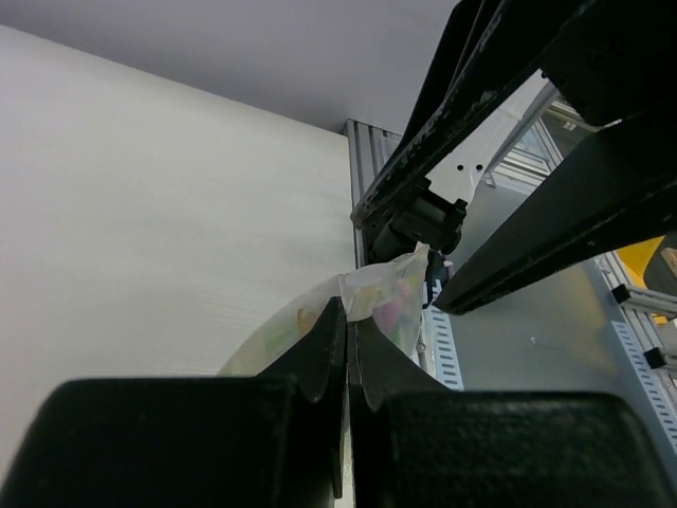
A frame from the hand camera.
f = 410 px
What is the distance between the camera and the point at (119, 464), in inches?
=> Approximately 1.2 inches.
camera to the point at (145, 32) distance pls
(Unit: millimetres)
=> That's 609 millimetres.
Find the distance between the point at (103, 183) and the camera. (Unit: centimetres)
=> That's 47.0 centimetres.
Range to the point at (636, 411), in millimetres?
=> Looks like 586 millimetres.
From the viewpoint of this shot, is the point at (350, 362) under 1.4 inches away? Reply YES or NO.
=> NO
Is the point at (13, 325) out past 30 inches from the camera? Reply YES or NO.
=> NO
